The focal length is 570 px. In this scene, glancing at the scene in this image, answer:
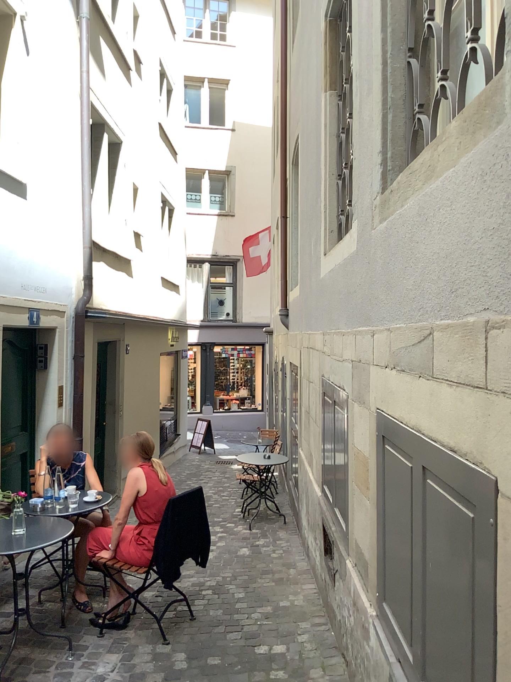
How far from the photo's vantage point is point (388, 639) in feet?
6.93

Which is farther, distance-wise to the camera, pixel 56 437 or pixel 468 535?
pixel 56 437

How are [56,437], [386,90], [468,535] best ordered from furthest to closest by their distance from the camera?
[56,437] → [386,90] → [468,535]

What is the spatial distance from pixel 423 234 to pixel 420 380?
46cm

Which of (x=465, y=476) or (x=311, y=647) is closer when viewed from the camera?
(x=465, y=476)

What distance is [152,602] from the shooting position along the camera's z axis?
12.8 feet

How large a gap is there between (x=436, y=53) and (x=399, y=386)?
46.7 inches

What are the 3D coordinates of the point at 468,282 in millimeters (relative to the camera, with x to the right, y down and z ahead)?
(522, -139, 1402)

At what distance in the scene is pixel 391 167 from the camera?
2375 millimetres

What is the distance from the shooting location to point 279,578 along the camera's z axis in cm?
435

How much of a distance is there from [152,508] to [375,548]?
1733 millimetres

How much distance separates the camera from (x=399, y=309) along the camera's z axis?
6.82 feet

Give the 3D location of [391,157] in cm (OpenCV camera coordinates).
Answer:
(57, -76, 239)

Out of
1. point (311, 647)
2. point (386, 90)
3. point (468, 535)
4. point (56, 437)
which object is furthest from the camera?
point (56, 437)

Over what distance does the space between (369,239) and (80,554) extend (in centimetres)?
332

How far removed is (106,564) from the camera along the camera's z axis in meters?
3.73

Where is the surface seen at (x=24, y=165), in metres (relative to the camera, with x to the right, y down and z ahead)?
(-2.03, -1.52, 4.98)

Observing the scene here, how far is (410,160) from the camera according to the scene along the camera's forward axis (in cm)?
228

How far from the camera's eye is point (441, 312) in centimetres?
161

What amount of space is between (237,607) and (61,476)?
157 centimetres

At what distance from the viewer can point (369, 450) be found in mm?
2510

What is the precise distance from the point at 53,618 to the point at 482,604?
329 centimetres

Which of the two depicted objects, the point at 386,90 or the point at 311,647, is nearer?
the point at 386,90
